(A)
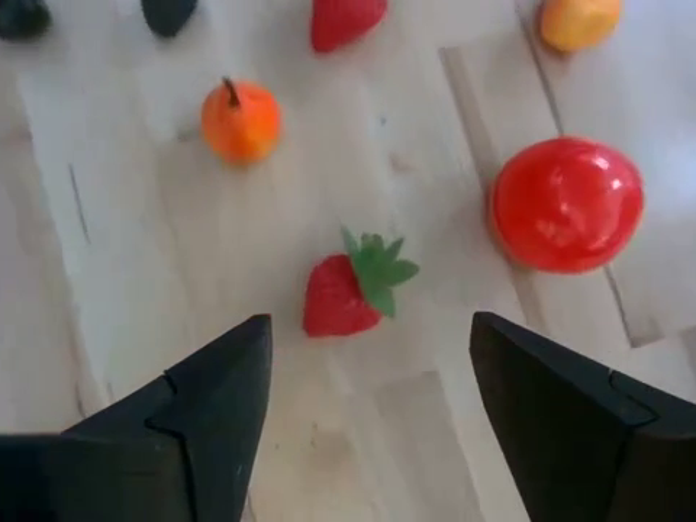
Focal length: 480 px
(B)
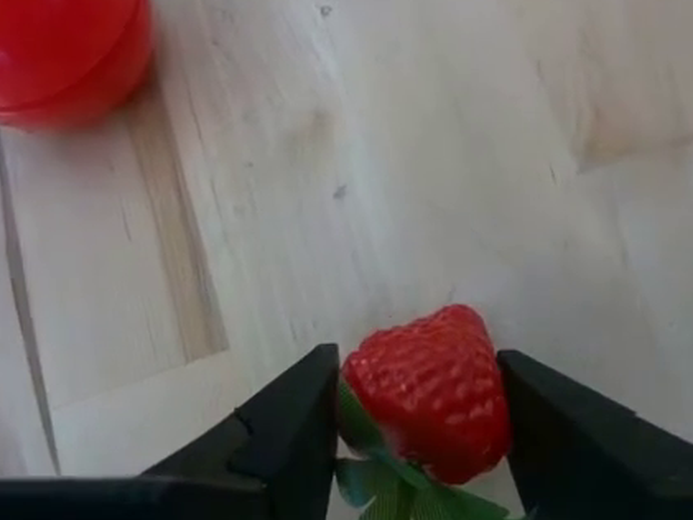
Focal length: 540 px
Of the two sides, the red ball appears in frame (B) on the left.
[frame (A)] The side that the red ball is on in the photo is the right.
